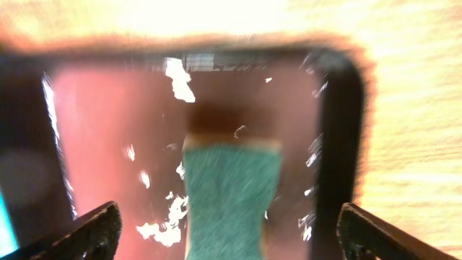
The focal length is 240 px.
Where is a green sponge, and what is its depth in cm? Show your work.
Pixel: (232, 180)
Edge pixels: (189, 201), (271, 201)
Size in the image = 271 - 189 = 82 px
Physical size: about 5.6 cm
Distance from the camera = focal length * physical size / size in the image = 240 * 5.6 / 82 = 16.4 cm
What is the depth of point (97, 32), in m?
0.132
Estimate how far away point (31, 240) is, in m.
0.135
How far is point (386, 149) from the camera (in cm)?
15.9
